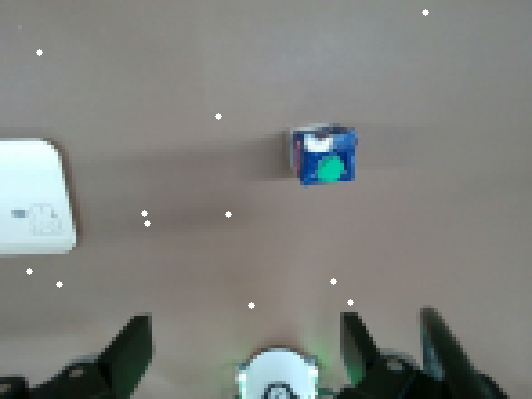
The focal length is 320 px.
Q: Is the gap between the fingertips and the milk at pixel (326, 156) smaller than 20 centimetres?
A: No.
